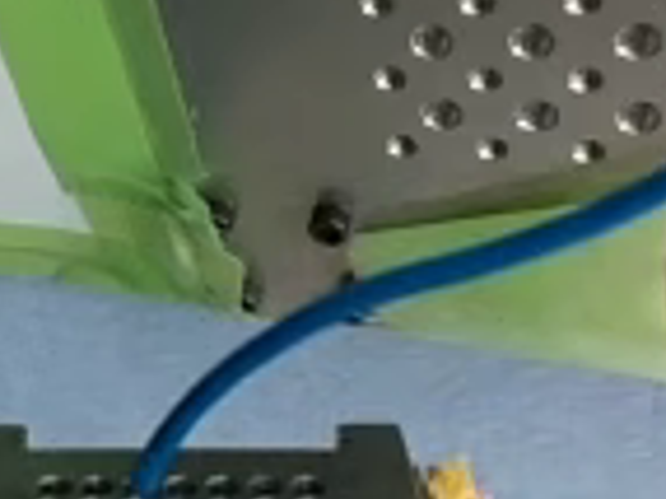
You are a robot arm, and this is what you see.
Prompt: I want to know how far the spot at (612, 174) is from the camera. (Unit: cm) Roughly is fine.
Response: 32

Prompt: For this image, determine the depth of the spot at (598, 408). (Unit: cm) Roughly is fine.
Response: 43

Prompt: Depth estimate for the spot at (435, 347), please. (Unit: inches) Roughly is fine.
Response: 16

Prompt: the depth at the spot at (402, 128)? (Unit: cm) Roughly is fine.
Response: 32

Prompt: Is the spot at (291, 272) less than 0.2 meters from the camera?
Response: no

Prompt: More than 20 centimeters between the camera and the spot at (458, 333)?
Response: yes

